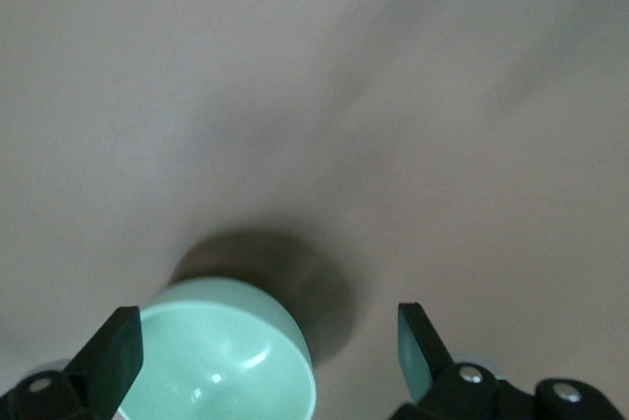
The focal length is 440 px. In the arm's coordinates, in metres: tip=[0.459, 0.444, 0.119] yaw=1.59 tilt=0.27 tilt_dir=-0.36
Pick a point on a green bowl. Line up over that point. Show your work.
Green bowl: at (232, 364)
Spot straight below the gripper: (300, 178)
Error right in the image ≈ -0.047 m
Error up in the image ≈ -0.135 m
Image right, in the arm's axes = (cos(yaw), sin(yaw)) = (cos(1.59), sin(1.59)) = (-0.019, 1.000)
Image up, in the arm's axes = (-sin(yaw), cos(yaw)) = (-1.000, -0.019)
Move = error right × image right + error up × image up = -0.047 × (-0.019, 1.000) + (-0.135) × (-1.000, -0.019) = (0.136, -0.044) m
Target = tip + move = (0.459, 0.444) + (0.136, -0.044) = (0.595, 0.400) m
Length of the move = √(0.136² + (-0.044)²) = 0.143 m
Lined up to begin with (within 0.02 m)? 0.143 ≥ 0.02, so no
